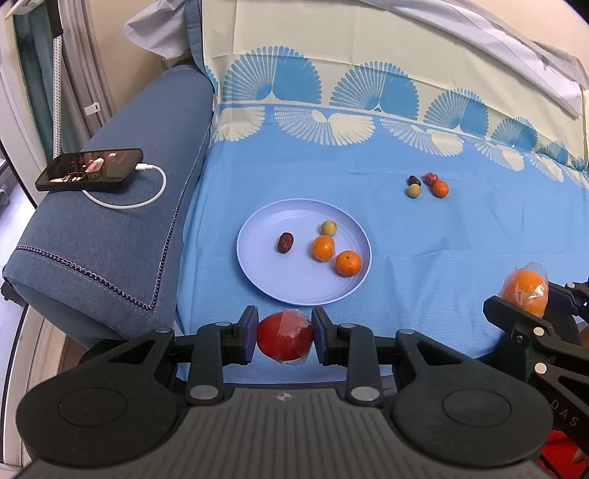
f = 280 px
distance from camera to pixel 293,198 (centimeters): 51
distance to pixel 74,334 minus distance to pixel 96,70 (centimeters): -40
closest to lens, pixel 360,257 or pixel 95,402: pixel 95,402
